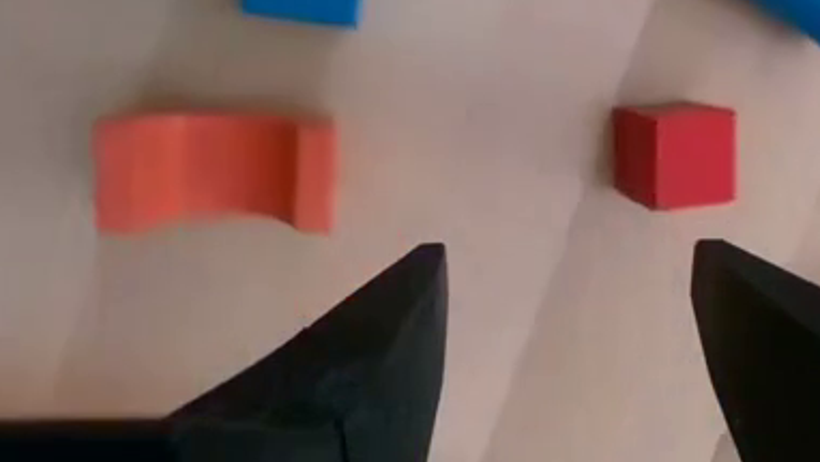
Query: Which way would a fan aimed from the red arch at the red cube at (x=672, y=153) push the air, left or right as seen by the camera?
Result: right
Query: Suppose the image is cut in two down the middle and only the right piece is saved. Is the red cube at (x=672, y=153) in the saved piece?
Result: yes
Query: Which half of the picture (right or left) would you mask so that the red arch disappears?
Result: left
